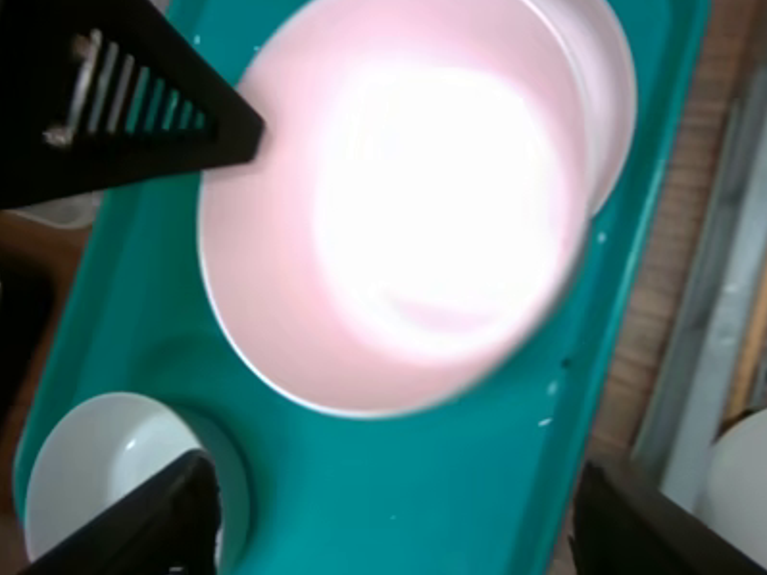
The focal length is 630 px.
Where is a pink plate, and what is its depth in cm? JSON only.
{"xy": [393, 229], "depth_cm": 21.4}
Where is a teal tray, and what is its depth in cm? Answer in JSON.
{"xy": [410, 506], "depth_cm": 30.3}
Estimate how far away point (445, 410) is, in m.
0.305
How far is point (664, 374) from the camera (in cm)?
24.9
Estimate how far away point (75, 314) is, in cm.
37.5
